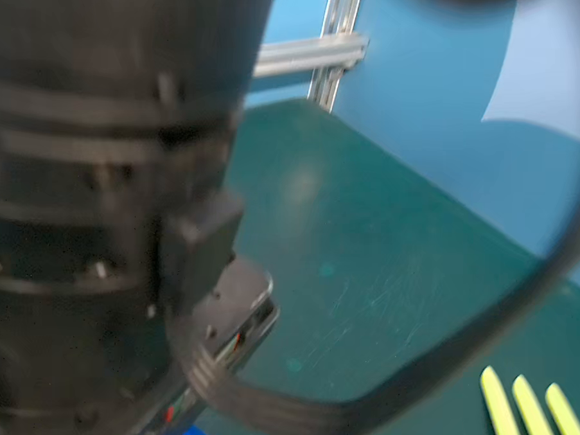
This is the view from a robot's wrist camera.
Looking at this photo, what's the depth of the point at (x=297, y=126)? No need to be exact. 62 centimeters
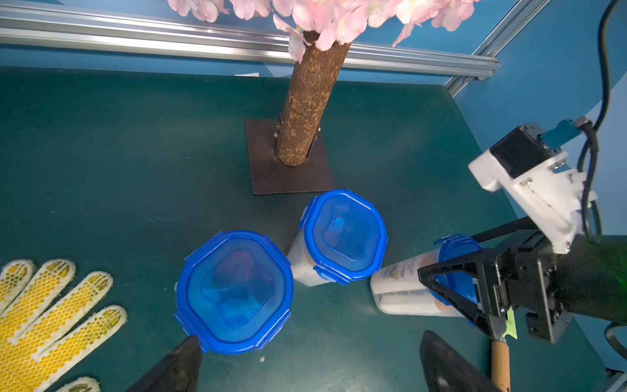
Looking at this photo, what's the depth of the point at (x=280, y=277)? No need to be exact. 18 centimeters
